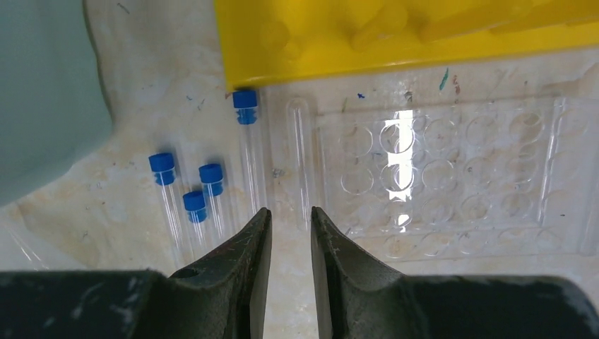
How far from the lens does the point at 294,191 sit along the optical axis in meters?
0.184

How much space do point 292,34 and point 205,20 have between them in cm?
4.8

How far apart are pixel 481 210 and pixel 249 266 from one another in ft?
0.514

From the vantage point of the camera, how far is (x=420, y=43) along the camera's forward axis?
0.472 ft

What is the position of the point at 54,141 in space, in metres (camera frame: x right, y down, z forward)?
(-0.105, -0.013, 0.129)

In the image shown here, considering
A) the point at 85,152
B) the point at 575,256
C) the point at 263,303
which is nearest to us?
the point at 263,303

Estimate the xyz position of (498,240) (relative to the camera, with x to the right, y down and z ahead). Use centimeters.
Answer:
(12.3, 4.3, 18.7)

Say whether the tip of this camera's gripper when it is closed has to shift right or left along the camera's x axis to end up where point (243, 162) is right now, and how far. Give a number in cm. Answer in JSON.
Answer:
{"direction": "left", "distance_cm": 2.9}

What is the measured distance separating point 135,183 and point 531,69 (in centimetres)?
23.2

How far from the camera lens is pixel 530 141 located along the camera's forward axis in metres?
0.167

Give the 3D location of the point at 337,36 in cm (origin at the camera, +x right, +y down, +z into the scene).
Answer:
(1.8, -6.4, 14.4)

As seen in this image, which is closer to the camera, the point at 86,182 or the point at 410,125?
the point at 410,125

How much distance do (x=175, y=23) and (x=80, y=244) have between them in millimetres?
158

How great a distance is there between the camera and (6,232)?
0.670 ft

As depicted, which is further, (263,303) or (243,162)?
(243,162)

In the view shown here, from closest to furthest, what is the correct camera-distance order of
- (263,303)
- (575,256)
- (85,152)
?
(263,303)
(85,152)
(575,256)

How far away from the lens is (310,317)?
21.3cm

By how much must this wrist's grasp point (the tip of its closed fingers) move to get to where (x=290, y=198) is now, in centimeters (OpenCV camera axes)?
(-0.2, -0.4, 3.7)

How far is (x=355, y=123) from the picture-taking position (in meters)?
0.169

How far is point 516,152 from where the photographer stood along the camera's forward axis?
6.67 inches

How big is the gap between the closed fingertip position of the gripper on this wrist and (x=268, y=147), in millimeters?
46

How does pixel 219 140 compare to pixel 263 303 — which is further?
pixel 219 140

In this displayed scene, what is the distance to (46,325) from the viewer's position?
31 millimetres

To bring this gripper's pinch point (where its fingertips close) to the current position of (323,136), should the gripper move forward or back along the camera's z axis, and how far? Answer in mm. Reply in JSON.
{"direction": "forward", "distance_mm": 24}

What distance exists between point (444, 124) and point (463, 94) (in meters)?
0.018

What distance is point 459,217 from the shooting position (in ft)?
0.602

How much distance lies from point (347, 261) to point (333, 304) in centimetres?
1.4
